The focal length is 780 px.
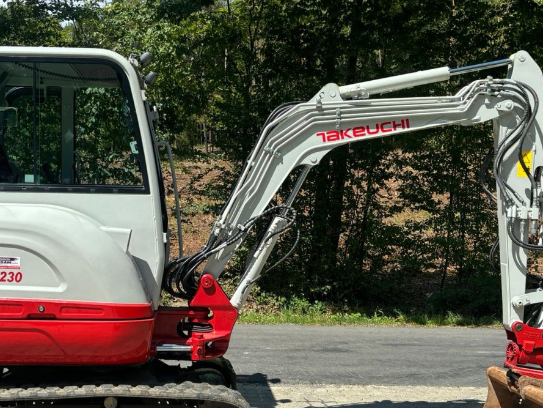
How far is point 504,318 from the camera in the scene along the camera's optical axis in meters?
6.05

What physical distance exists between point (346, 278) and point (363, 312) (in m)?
0.68

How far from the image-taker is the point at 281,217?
596 cm

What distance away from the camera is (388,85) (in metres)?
5.97

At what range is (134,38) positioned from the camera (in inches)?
603

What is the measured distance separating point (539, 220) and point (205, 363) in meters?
2.81

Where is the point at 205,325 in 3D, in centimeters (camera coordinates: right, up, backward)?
(-49, -90, -581)

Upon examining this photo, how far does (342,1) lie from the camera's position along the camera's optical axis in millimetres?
13867

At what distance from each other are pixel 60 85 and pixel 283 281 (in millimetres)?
8988

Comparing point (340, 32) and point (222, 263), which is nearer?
point (222, 263)

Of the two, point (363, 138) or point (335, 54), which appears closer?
point (363, 138)

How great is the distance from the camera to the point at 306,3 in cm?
1409

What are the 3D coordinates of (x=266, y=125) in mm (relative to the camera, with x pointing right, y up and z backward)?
(-42, 593, -6000)

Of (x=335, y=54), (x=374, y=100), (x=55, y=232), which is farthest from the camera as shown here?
(x=335, y=54)

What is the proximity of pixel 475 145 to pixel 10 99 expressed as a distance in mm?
10387

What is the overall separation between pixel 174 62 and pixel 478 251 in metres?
6.56

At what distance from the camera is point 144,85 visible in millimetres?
5557

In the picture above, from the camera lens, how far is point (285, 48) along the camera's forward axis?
14165 millimetres

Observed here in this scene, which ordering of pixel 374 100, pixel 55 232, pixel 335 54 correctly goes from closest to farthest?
pixel 55 232 < pixel 374 100 < pixel 335 54

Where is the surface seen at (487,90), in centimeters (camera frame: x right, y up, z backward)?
(161, 84, -612)

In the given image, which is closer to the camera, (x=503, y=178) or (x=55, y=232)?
(x=55, y=232)

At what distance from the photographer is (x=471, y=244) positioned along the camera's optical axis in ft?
47.2

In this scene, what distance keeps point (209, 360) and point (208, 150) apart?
8.34 m
